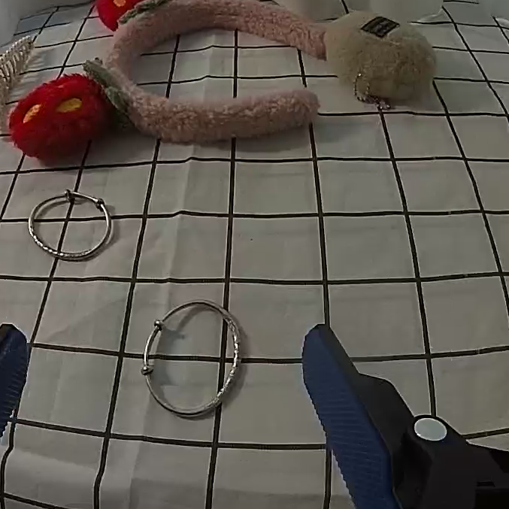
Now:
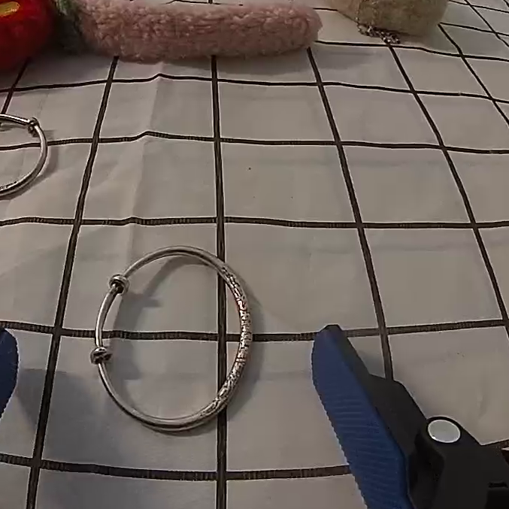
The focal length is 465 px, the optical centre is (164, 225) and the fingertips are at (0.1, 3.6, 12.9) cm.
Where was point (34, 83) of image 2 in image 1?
[97, 162]
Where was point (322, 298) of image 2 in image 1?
[292, 337]
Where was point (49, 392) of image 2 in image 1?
[116, 393]
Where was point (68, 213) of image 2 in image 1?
[127, 274]
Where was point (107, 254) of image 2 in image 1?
[153, 303]
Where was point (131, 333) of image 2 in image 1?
[166, 356]
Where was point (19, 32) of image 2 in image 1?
[83, 125]
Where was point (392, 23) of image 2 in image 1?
[384, 92]
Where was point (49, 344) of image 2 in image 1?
[116, 363]
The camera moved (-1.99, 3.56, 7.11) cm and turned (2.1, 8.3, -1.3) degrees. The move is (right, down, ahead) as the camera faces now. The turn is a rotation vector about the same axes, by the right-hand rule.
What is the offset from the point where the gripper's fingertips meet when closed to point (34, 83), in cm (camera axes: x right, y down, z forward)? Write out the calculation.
Same point in image 1: (97, 162)
Lens distortion: too large to triangulate
Estimated depth: about 20.2 cm
Right of the camera: about -6.0 cm
Down from the camera: about -6.5 cm
Offset = (right, down, depth) - fingertips = (-6.0, -6.5, 20.2) - (0.1, 3.6, 12.9) = (-6.1, -10.1, 7.3) cm
If I closed now, would that point be between the fingertips? no
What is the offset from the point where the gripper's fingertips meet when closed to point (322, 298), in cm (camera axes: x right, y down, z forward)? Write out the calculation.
Same point in image 1: (292, 337)
Lens distortion: small
Without the rotation = (292, 337) rotated by (-2.1, -8.3, 1.3) degrees = (220, 354)
Disparity in x = 220 - 322 = -102 px
Pixels from centre = 220 - 164 = 56 px
Depth = (focal length * move right - pixels from centre * move ahead) / disparity = (465 * (-1.99) - 56 * 7.11) / (-102) = (-925.35 - 398.16) / (-102) = -1323.51 / (-102) = 13.0 cm
Right of the camera: about 4.6 cm
Down from the camera: about 2.2 cm
Offset = (right, down, depth) - fingertips = (4.6, 2.2, 13.0) - (0.1, 3.6, 12.9) = (4.5, -1.4, 0.1) cm
If I closed now, would that point be between the fingertips? maybe
